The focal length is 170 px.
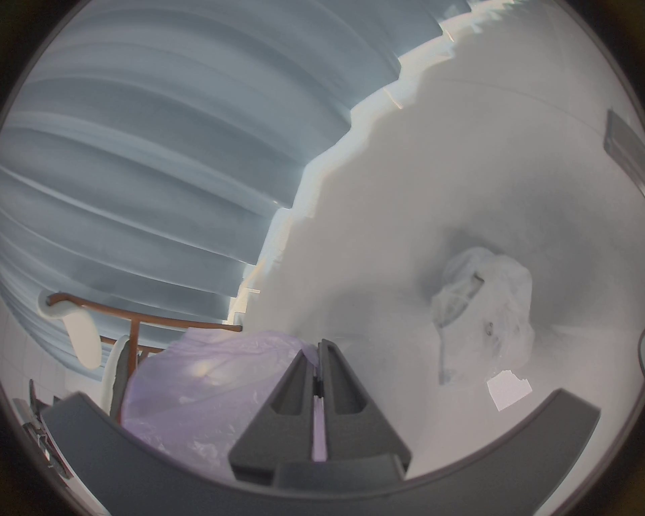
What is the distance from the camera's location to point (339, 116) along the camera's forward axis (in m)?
0.321

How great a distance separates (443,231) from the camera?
17.5cm

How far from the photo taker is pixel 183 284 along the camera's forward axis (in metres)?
0.491

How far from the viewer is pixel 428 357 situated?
150 mm

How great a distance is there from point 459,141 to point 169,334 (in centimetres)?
118.8

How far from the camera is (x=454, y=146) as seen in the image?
178 millimetres

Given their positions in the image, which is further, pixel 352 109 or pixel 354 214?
pixel 352 109

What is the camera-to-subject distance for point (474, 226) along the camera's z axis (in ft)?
0.486

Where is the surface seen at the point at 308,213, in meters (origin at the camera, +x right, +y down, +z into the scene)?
(-0.034, -0.112, 0.431)

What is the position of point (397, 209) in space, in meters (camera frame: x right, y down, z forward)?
(0.109, -0.070, 0.233)

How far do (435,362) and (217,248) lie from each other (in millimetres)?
531

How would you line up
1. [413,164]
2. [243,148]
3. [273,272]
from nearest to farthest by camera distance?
[413,164], [243,148], [273,272]

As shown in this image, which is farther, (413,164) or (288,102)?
(288,102)

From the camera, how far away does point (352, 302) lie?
0.820ft

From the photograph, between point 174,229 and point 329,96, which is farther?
point 174,229

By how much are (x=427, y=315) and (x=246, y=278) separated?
24.36 inches

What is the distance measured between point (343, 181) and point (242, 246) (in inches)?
13.38

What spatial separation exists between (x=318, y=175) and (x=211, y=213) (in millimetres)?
315

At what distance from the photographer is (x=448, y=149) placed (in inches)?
7.26

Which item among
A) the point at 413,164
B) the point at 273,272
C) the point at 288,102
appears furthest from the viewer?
the point at 273,272

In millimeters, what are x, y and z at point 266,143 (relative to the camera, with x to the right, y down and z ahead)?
(-139, -290, 383)

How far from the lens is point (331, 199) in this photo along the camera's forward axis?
372 mm

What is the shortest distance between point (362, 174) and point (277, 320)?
367 mm
